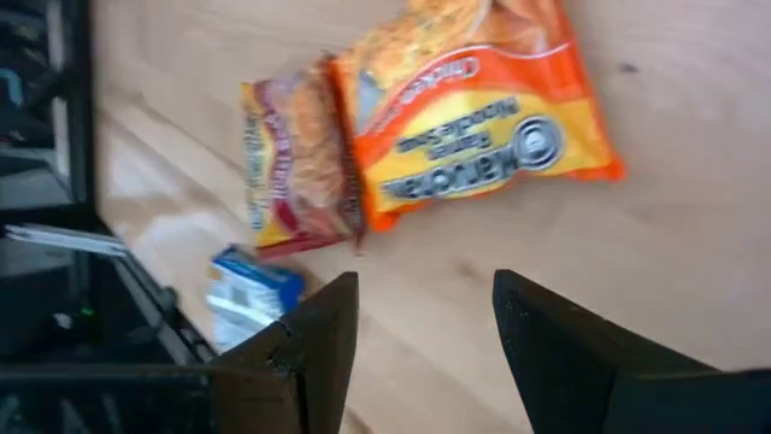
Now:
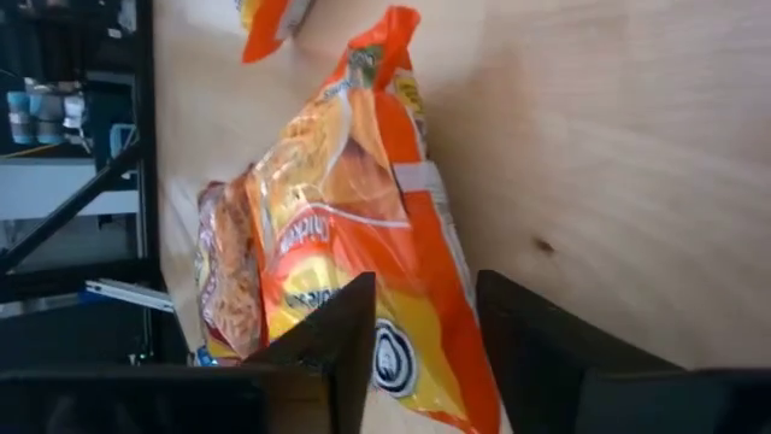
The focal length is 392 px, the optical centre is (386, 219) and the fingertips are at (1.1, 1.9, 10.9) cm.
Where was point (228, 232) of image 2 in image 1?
[314, 107]
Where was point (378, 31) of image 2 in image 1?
out of view
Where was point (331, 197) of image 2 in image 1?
[483, 38]
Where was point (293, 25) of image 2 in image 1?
out of view
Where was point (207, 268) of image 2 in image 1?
[272, 151]
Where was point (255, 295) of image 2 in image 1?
[340, 164]
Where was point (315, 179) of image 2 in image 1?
[460, 29]
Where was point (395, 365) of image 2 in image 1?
[544, 146]
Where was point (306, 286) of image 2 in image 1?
[436, 122]
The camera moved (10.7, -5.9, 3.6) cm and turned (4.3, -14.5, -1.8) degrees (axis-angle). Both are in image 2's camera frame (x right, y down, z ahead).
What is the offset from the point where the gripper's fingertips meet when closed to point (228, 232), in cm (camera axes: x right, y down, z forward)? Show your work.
Same point in image 1: (314, 107)
Lens distortion: small
Corrected for the turn = (314, 107) rotated by (-4.3, 14.5, 1.8) degrees = (417, 139)
Parallax in x = 417 - 228 = 189 px
Pixels from centre = 417 - 386 = 31 px
Depth = (focal length × move right - pixels from centre × move ahead) / parallax = (392 × 10.7 - 31 × 3.6) / 189 = (4194.4 - 111.6) / 189 = 4082.8 / 189 = 21.6 cm
Right of the camera = (x - centre x) × depth / focal length = (228 - 386) × 21.6 / 392 = -8.7 cm
Down from the camera = (y - centre y) × depth / focal length = (232 - 219) × 21.6 / 392 = 0.7 cm
From the fingertips = (right, down, depth) - fingertips = (-8.7, 0.7, 21.6) - (1.1, 1.9, 10.9) = (-9.8, -1.2, 10.7) cm
Between the fingers? no
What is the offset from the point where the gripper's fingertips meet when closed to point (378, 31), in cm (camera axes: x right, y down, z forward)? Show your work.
Same point in image 1: out of view, so can't triangulate
Depth ≈ 10.9 cm
Right of the camera = (x - centre x) × depth / focal length = (378 - 386) × 10.9 / 392 = -0.2 cm
Down from the camera = (y - centre y) × depth / focal length = (31 - 219) × 10.9 / 392 = -5.2 cm
From the fingertips = (right, down, depth) - fingertips = (-0.2, -5.2, 10.9) - (1.1, 1.9, 10.9) = (-1.3, -7.1, 0.0) cm
Between the fingers? no
